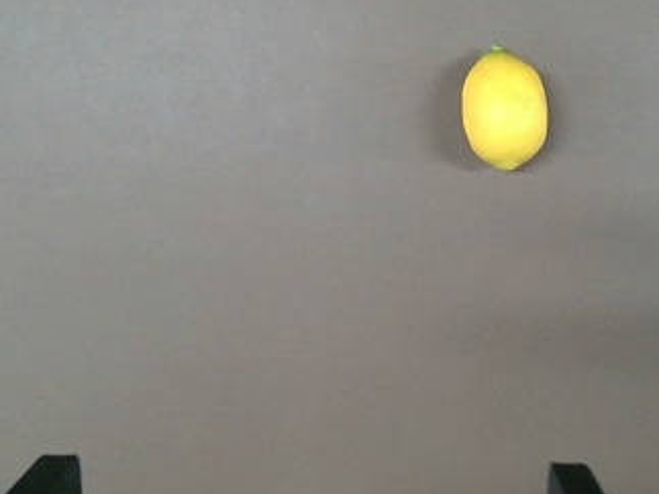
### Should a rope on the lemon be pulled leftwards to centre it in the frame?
yes

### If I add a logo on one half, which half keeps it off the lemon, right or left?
left

